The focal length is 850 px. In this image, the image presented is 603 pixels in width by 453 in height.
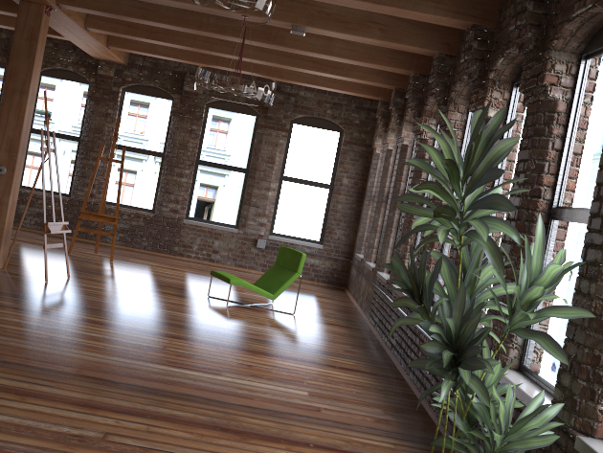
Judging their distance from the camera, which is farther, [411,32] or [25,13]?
[25,13]

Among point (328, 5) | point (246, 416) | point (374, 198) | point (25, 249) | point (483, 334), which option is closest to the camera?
point (483, 334)

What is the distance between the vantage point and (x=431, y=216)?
3.87 meters

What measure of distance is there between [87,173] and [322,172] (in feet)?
13.2

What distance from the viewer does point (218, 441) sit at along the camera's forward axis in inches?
197

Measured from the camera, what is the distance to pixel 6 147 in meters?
9.63

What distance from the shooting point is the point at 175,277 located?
12.1 metres

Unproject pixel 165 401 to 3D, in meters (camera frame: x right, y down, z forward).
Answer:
(-0.91, 1.16, 5.64)

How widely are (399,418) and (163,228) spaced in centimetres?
881

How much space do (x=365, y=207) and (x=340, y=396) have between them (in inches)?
304

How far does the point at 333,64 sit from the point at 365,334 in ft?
11.8

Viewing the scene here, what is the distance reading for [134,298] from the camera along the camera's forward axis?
31.4 feet

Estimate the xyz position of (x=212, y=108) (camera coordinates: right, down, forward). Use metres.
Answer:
(-1.54, -2.04, 14.66)

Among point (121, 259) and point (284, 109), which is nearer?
point (121, 259)

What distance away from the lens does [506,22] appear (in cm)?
648

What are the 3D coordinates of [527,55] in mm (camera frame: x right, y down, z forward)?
(1481, -1122, 5552)

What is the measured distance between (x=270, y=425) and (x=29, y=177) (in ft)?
33.9

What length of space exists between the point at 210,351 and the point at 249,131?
303 inches

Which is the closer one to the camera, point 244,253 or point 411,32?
point 411,32

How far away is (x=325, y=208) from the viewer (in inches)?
582

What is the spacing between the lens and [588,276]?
4.09m

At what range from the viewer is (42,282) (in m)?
9.48

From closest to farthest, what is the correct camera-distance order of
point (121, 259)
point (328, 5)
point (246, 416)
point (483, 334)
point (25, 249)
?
point (483, 334) < point (246, 416) < point (328, 5) < point (25, 249) < point (121, 259)
